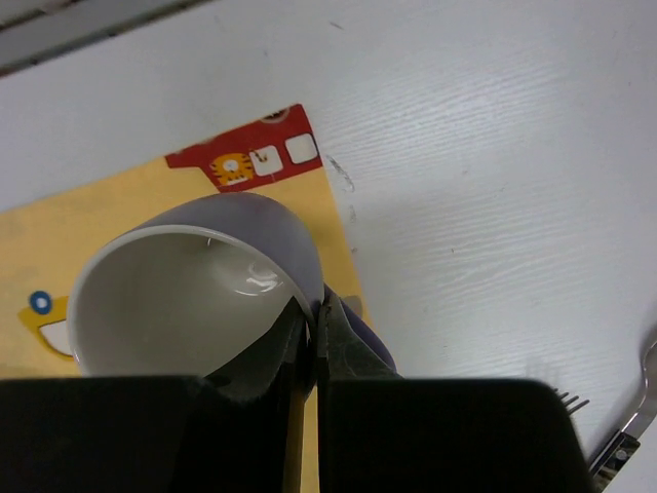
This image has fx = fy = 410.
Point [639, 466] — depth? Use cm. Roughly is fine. around 26 centimeters
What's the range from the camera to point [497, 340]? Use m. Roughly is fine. around 0.26 meters
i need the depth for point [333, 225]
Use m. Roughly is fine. around 0.26 meters
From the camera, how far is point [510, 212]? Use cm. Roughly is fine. around 24 centimeters
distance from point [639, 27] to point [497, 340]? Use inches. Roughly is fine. around 8 inches
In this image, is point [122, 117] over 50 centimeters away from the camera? no
